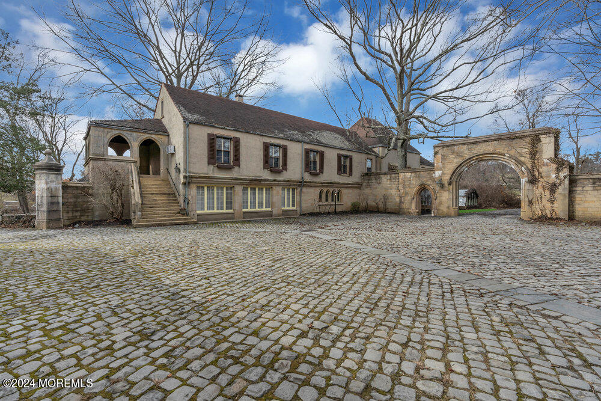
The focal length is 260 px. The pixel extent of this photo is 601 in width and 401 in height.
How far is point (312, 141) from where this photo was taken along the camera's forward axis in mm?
20266

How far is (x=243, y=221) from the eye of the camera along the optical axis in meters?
15.2

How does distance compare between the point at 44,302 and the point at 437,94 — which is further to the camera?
the point at 437,94

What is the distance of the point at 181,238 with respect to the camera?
907 centimetres

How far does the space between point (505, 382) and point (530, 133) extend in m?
17.2

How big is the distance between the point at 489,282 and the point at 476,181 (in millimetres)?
34825

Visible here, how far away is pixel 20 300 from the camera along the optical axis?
3.79 m

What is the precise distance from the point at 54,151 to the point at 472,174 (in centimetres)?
4583

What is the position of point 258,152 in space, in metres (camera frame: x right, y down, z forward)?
(-2.74, -3.15, 17.22)

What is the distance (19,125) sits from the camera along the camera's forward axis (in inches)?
569

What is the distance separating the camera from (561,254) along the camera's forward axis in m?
6.56

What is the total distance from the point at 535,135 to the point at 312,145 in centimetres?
1330

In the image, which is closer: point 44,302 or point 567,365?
point 567,365

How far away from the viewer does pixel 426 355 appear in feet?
8.11

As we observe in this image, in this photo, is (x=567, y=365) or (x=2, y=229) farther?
(x=2, y=229)

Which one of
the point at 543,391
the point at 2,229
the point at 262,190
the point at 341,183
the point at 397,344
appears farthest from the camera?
the point at 341,183

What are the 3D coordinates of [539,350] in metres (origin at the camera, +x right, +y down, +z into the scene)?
(2.31, 1.45, 2.54)

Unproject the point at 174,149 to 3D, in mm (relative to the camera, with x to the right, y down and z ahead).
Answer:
(-7397, -2966, 15445)

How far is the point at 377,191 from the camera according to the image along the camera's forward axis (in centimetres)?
2277

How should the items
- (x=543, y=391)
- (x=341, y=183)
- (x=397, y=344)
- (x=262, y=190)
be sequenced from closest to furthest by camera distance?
(x=543, y=391)
(x=397, y=344)
(x=262, y=190)
(x=341, y=183)

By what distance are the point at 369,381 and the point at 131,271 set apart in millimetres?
4971

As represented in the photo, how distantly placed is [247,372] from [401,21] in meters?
26.1

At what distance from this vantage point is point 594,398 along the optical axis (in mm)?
1931
